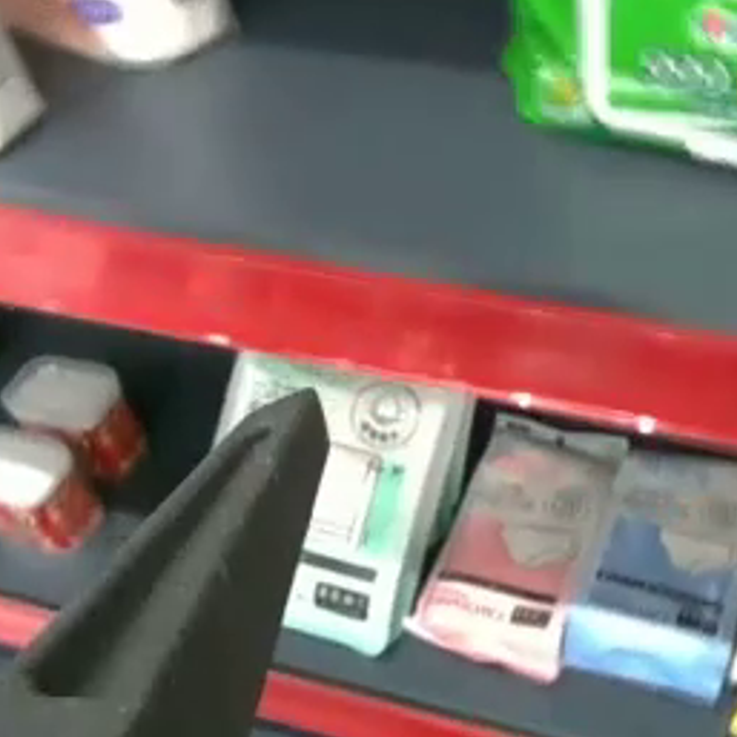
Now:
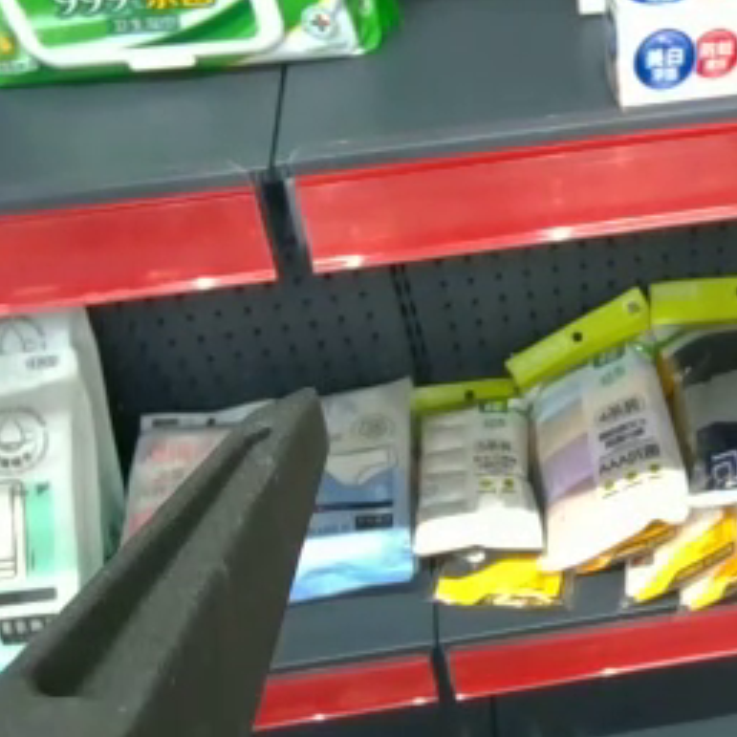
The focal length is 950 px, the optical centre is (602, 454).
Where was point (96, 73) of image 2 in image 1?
[646, 142]
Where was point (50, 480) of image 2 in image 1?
[406, 465]
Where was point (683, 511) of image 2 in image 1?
out of view
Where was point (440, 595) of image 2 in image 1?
out of view
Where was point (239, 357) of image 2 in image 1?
hidden
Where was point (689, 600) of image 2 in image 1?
out of view
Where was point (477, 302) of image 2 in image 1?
out of view
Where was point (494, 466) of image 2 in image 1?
out of view
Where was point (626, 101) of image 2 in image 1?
out of view
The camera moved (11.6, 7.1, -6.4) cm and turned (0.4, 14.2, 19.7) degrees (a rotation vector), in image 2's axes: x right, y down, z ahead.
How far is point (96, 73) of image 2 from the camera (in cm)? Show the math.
Same point in image 1: (646, 142)
Lens distortion: small
With the camera's turn undone = (646, 142) rotated by (-0.4, -14.2, -19.7) degrees = (301, 184)
Disparity in x = 301 - 96 = 205 px
Pixels from centre = 301 - 602 = -301 px
Depth = (focal length × move right - pixels from centre × move ahead) / disparity = (950 × 11.6 - (-301) × (-6.4)) / 205 = (11020 - 1926.4) / 205 = 9093.6 / 205 = 44.4 cm
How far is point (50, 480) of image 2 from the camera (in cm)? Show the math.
Same point in image 1: (406, 465)
Lens distortion: small
With the camera's turn undone = (406, 465) rotated by (-0.4, -14.2, -19.7) degrees = (165, 586)
Disparity in x = 165 - 50 = 115 px
Pixels from centre = 165 - 602 = -437 px
Depth = (focal length × move right - pixels from centre × move ahead) / disparity = (950 × 11.6 - (-437) × (-6.4)) / 115 = (11020 - 2796.8) / 115 = 8223.2 / 115 = 71.5 cm
